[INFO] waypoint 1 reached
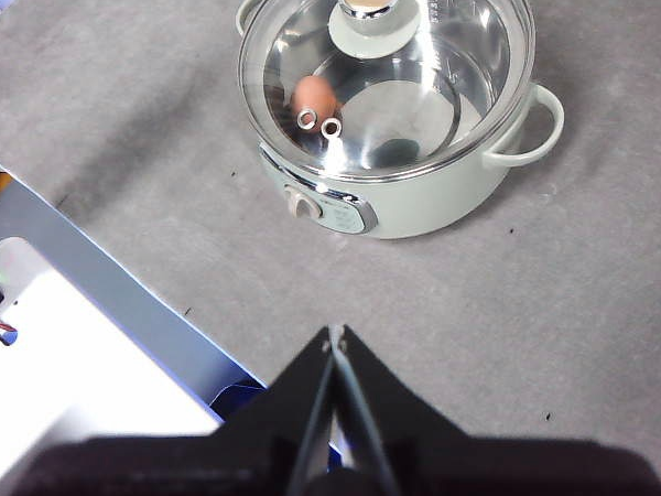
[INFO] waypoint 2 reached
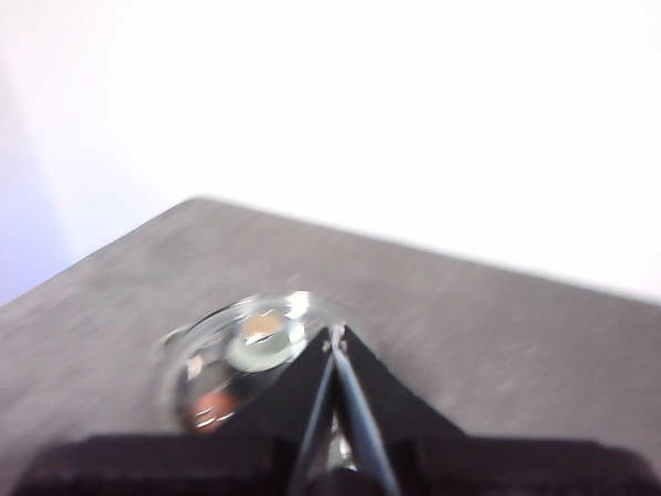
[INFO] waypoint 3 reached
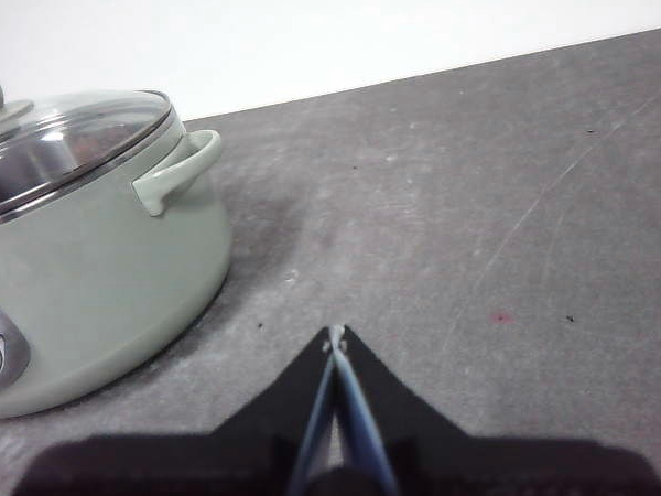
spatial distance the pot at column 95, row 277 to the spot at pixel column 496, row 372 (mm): 226
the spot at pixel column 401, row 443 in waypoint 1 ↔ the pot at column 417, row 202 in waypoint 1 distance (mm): 338
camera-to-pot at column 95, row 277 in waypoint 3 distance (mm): 281
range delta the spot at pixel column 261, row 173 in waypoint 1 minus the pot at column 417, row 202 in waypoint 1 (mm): 152
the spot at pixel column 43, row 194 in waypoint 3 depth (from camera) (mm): 259
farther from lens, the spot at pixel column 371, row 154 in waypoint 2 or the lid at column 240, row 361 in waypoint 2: spot at pixel column 371, row 154 in waypoint 2
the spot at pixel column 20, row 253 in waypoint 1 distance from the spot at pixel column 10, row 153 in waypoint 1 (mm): 149
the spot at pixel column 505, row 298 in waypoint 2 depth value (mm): 798
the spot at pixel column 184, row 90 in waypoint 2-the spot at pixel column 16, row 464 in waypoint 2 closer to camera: spot at pixel column 16, row 464 in waypoint 2
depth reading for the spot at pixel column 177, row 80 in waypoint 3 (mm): 812
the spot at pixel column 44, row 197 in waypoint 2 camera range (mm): 1241
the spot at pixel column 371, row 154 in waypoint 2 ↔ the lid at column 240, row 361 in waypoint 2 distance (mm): 487
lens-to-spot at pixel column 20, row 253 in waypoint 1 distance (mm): 567
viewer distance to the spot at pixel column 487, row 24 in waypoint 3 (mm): 682
